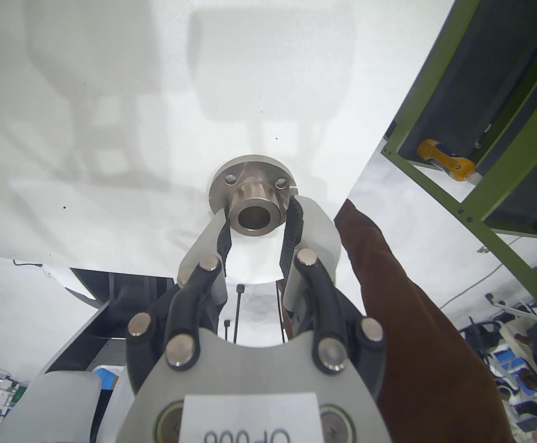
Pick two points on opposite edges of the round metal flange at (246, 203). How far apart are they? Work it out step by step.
Actual span ≈ 4.4 cm
Edges: (235, 230), (268, 156)
Span in the image = √((268 − 235)² + (230 − 156)²) = 81 px
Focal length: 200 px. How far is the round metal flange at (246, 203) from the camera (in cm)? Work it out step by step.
Distance from the camera = focal length × actual span / span in the image = 200 × 4.4 / 81 = 10.9 cm
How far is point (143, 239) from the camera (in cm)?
15.4
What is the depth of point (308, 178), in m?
0.124
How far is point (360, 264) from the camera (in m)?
0.580
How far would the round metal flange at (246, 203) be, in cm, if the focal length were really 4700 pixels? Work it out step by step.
Distance from the camera = focal length × actual span / span in the image = 4700 × 4.4 / 81 = 255.3 cm
